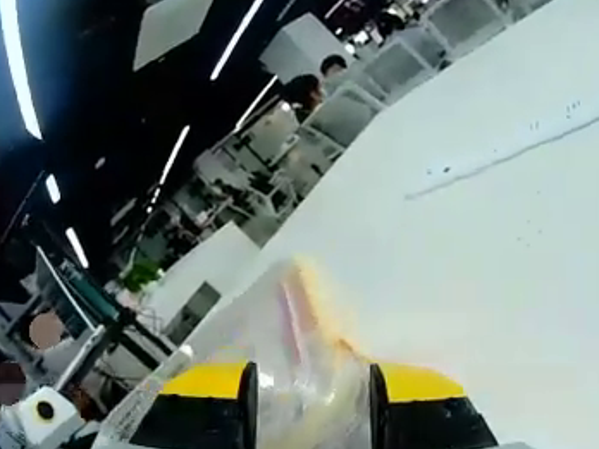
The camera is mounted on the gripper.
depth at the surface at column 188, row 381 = 94mm
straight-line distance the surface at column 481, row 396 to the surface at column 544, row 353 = 40mm
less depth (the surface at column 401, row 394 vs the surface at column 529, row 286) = the surface at column 401, row 394
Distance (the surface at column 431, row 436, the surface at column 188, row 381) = 67mm
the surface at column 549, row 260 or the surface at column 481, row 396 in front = the surface at column 481, row 396
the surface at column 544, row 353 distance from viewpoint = 149mm
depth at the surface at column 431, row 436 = 72mm
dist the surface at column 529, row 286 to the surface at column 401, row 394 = 162mm
